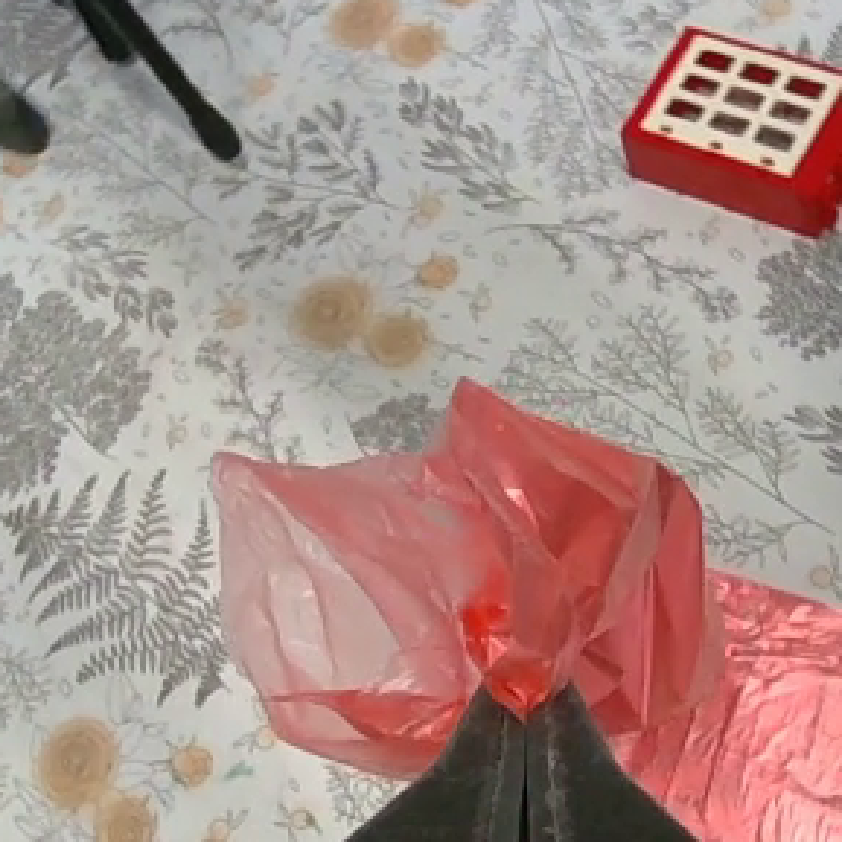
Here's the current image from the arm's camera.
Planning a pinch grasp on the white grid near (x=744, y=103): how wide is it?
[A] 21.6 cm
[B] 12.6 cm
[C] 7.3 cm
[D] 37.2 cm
[C] 7.3 cm
